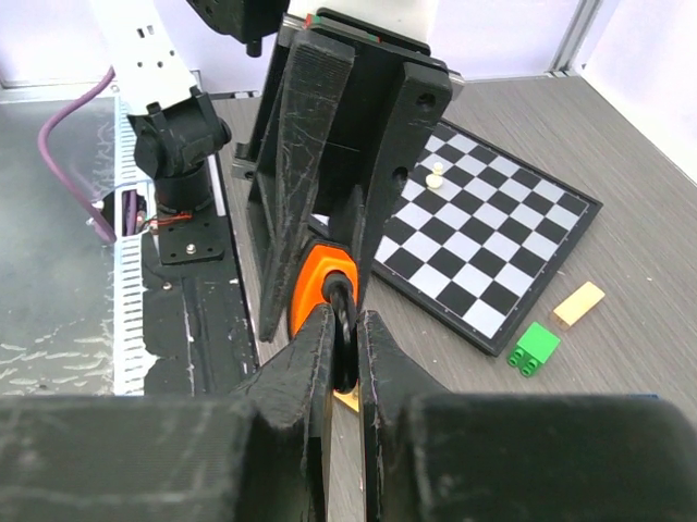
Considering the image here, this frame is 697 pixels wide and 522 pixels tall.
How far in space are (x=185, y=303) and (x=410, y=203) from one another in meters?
0.294

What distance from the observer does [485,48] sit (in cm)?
89.2

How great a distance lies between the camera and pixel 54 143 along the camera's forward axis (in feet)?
2.074

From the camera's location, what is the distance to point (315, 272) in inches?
6.63

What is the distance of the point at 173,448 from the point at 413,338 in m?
0.476

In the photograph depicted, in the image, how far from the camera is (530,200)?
626 millimetres

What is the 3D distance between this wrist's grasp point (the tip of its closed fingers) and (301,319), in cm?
2.6

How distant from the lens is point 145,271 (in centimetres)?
51.5

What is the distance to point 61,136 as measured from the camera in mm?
642

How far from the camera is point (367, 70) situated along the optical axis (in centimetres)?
18.5

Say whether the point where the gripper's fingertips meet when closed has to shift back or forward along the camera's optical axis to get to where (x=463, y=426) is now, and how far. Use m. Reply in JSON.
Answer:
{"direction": "back", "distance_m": 0.116}

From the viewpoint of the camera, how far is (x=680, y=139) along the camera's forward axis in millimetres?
758

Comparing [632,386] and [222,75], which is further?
[222,75]

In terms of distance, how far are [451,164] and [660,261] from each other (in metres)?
0.302

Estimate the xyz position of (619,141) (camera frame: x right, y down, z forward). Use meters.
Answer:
(0.452, -0.199, 0.772)

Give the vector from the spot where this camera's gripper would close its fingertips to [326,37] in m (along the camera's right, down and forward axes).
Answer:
(-0.008, -0.100, 0.025)

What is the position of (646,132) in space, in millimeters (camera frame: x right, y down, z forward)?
(515, -223, 798)

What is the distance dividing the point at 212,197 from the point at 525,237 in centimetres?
39.2

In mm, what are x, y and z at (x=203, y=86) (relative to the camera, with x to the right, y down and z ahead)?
(-238, -287, 776)

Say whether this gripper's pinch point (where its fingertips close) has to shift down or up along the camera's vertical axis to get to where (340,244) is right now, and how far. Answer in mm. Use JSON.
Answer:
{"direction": "up", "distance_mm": 25}

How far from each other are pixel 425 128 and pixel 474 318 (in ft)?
1.120

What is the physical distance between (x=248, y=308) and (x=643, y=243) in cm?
52.2

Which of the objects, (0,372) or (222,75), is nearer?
(0,372)

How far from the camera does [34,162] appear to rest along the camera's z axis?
23.88 inches

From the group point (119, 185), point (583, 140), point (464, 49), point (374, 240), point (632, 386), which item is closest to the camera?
point (374, 240)

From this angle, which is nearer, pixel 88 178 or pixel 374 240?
pixel 374 240

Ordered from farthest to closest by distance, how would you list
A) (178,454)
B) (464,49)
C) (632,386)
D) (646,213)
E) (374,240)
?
(464,49) → (646,213) → (632,386) → (374,240) → (178,454)
